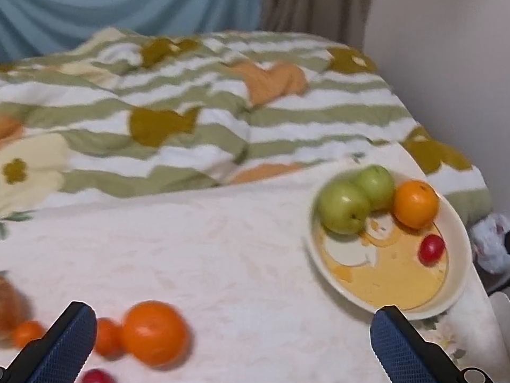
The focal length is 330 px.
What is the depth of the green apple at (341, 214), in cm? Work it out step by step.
True size ≈ 5.6 cm
Edges: (338, 234), (348, 181)
Size in pixels = sqrt((348 - 338)^2 + (234 - 181)^2) = 54 px
Depth = focal length * true size / size in pixels = 330 * 5.6 / 54 = 34.2 cm
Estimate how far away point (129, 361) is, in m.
0.265
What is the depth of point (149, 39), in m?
1.081
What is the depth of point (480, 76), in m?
0.653
